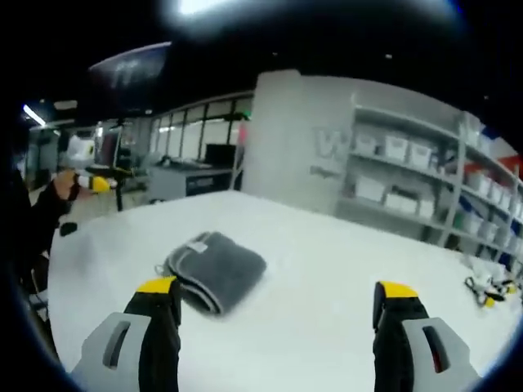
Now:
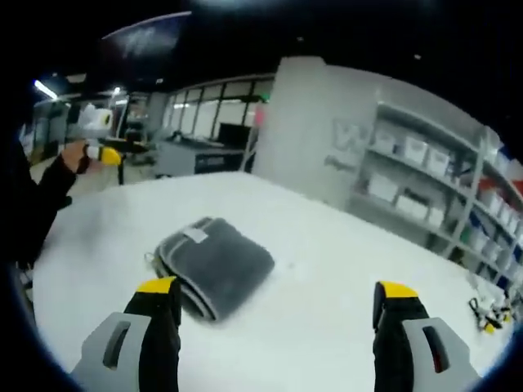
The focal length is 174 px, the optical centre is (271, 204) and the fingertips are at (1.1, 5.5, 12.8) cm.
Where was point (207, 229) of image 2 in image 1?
[207, 241]
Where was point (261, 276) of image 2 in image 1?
[257, 276]
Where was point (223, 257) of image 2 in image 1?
[223, 262]
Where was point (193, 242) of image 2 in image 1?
[196, 252]
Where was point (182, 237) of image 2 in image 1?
[186, 249]
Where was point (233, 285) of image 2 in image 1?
[234, 284]
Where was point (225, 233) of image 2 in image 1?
[222, 244]
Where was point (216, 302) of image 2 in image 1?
[220, 298]
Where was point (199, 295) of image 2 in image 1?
[206, 292]
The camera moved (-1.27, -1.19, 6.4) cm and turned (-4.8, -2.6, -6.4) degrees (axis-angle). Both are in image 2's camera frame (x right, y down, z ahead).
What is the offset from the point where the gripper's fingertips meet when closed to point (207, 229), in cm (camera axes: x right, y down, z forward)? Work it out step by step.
Same point in image 1: (207, 241)
Lens distortion: too large to triangulate
Depth ≈ 33.4 cm
Right of the camera ≈ -13.0 cm
Down from the camera ≈ 5.0 cm
From the fingertips = (right, down, depth) - fingertips = (-13.0, 5.0, 33.4) - (1.1, 5.5, 12.8) = (-14.1, -0.5, 20.6) cm
Would closing now pinch that exact spot? no
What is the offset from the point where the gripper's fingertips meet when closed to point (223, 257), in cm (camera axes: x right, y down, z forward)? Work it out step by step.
Same point in image 1: (223, 262)
Lens distortion: small
With the camera's turn undone = (223, 262) rotated by (4.8, 2.6, 6.4) degrees = (227, 241)
Parallax in y = 241 - 257 = -16 px
Pixels from centre = 241 - 204 = 37 px
Depth = (focal length · move down - pixels from centre · move ahead) / parallax = (174 · (-1.19) - 37 · 6.4) / (-16) = (-207.06 - 236.8) / (-16) = -443.86 / (-16) = 27.7 cm
Right of the camera ≈ -8.2 cm
Down from the camera ≈ 9.0 cm
From the fingertips = (right, down, depth) - fingertips = (-8.2, 9.0, 27.7) - (1.1, 5.5, 12.8) = (-9.3, 3.5, 14.9) cm
Would closing now pinch that exact spot? no
